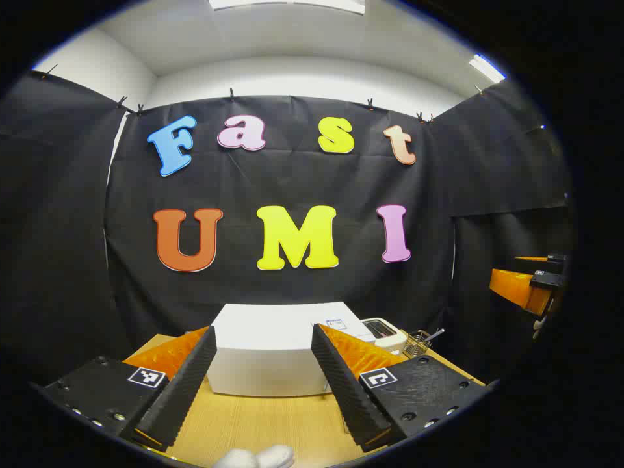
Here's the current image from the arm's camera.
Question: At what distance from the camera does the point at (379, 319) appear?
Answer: Roughly 0.658 meters

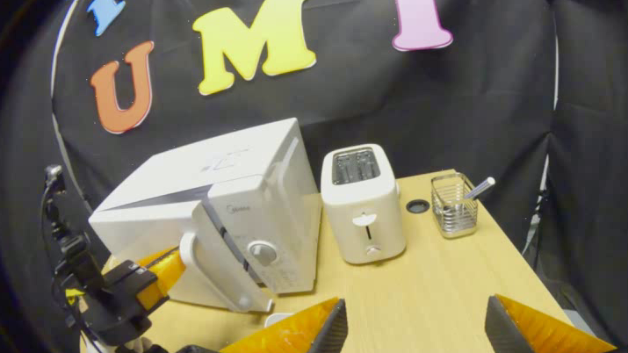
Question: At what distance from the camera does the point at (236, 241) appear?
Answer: Roughly 0.381 meters

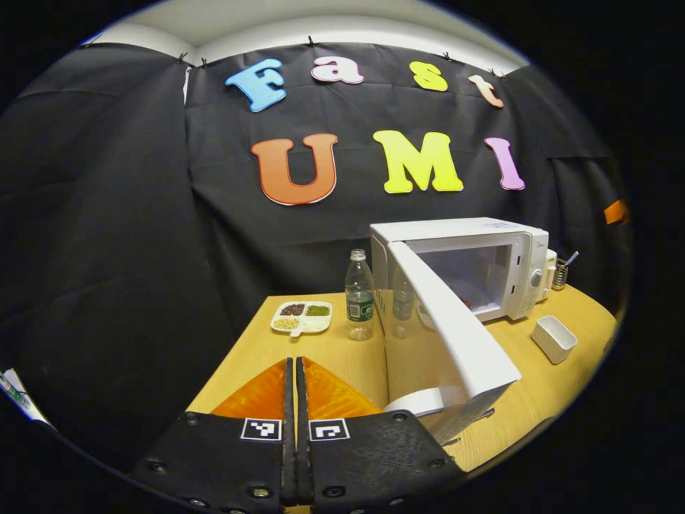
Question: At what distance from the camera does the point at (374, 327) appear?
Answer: Roughly 0.484 meters

